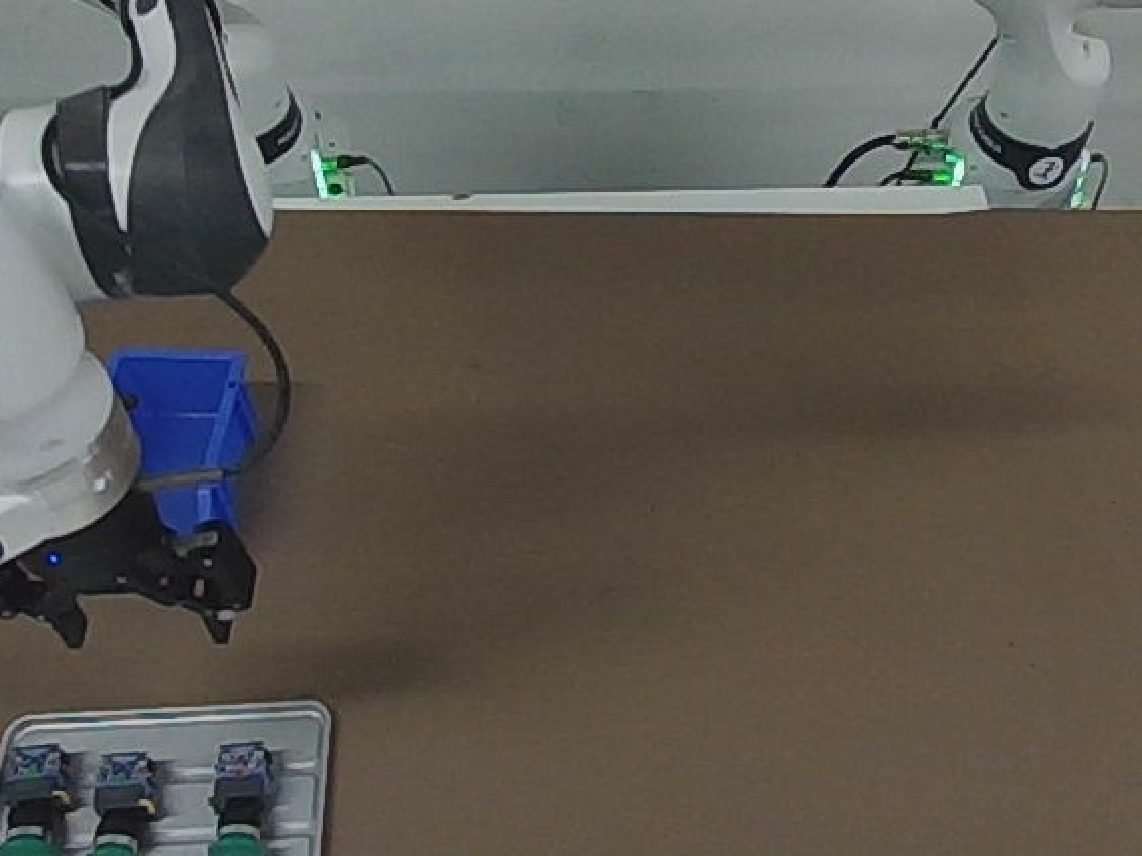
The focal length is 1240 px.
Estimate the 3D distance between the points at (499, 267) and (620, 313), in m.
0.131
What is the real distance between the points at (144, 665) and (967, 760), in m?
0.624
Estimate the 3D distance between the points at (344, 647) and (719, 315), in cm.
46.3
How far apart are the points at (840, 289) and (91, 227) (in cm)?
76.5
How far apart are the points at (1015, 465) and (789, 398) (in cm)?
20.3
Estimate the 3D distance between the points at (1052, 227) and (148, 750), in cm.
95.0
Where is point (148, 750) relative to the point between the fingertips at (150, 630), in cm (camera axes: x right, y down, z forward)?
-5.3, 10.6, 13.3
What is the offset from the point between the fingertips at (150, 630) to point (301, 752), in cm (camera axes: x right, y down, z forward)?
5.7, 10.9, 13.8
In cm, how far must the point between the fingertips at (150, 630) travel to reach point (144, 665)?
19.5
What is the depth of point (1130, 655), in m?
0.965
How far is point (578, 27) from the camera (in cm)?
178.5
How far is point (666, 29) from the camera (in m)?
1.806
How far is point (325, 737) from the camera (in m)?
0.917
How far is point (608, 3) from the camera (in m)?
1.765
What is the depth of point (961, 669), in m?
0.962
